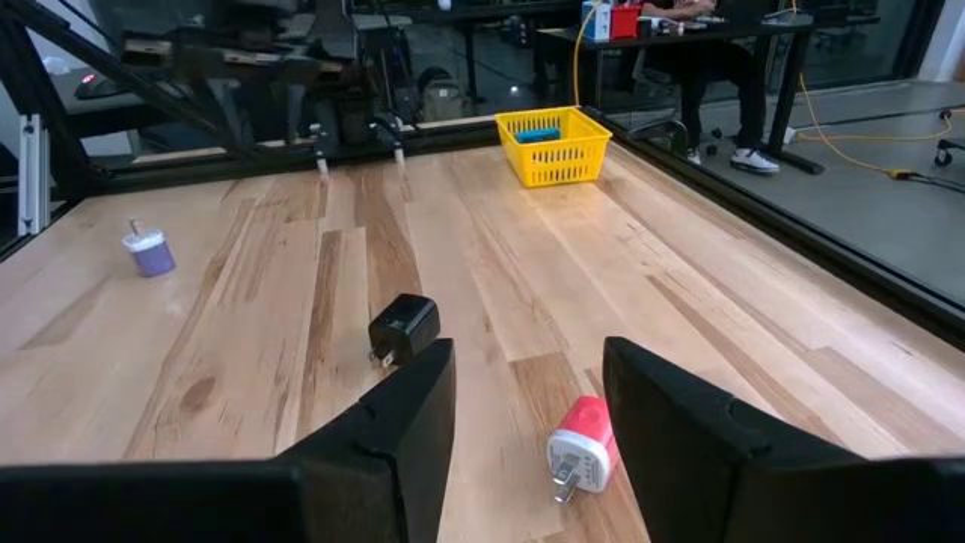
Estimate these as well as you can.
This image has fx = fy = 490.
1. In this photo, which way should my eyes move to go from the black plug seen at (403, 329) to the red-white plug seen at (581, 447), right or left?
Right
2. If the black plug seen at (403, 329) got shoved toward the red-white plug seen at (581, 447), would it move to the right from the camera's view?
Yes
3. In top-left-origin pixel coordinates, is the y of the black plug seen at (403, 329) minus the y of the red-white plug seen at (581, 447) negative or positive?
Negative
